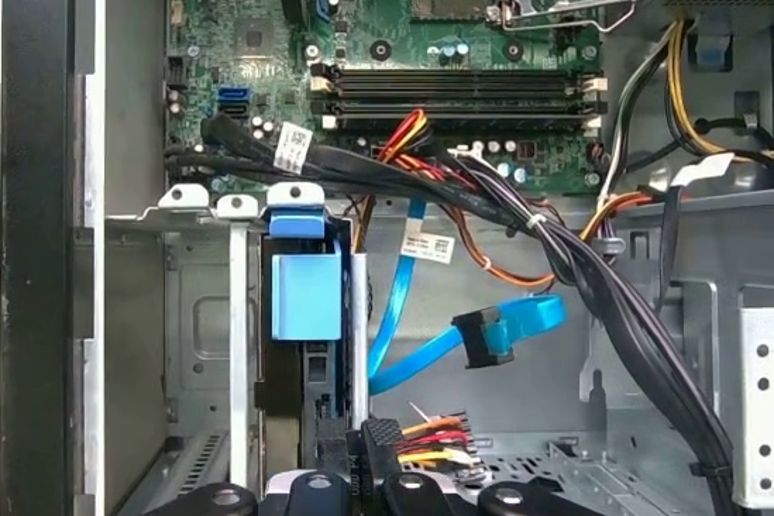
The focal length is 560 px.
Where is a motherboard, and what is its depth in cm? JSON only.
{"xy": [337, 9], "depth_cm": 31.3}
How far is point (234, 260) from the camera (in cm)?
17.4
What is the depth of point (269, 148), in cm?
24.3
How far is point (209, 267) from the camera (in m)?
0.32
